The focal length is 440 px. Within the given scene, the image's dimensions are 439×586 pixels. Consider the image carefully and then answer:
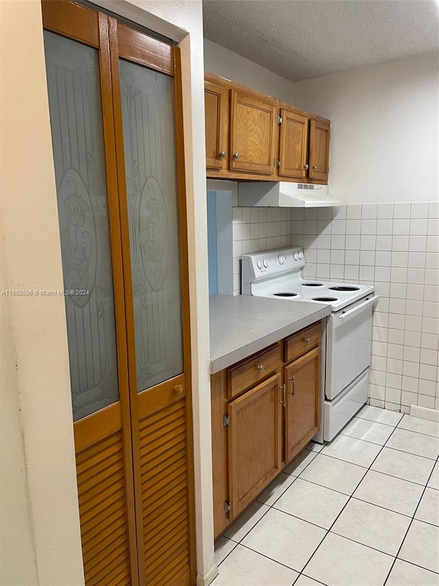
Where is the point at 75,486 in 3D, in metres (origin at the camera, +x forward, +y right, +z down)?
(1.10, -0.36, 0.48)

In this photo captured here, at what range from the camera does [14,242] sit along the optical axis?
92cm

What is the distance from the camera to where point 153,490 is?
1.50 meters

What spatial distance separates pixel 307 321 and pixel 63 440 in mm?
1564

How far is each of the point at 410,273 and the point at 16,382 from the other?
2.80 m

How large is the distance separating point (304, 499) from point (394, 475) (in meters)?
0.59

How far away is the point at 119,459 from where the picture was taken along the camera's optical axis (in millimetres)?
1354

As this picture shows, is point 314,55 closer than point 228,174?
No

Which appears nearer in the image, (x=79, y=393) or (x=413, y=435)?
(x=79, y=393)

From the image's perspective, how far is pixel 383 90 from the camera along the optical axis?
3.03m

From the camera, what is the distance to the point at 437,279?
9.79ft

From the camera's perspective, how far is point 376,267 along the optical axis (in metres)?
3.21

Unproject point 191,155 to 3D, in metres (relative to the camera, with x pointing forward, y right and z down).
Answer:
(1.47, -0.09, -0.46)

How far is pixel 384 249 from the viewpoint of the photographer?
124 inches

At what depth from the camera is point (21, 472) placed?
3.20 ft

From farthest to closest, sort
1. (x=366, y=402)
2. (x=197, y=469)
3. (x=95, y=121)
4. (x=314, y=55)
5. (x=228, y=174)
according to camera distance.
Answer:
(x=366, y=402)
(x=314, y=55)
(x=228, y=174)
(x=197, y=469)
(x=95, y=121)

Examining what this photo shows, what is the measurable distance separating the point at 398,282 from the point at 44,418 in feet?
9.00

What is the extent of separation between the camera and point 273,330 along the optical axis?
2.07 meters

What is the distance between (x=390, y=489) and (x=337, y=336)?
0.89 meters

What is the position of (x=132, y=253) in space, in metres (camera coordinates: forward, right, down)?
(1.36, -0.27, -0.12)

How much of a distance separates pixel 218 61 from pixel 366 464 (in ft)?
8.35

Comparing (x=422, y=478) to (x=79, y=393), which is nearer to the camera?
(x=79, y=393)

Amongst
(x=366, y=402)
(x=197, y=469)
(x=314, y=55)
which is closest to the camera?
(x=197, y=469)
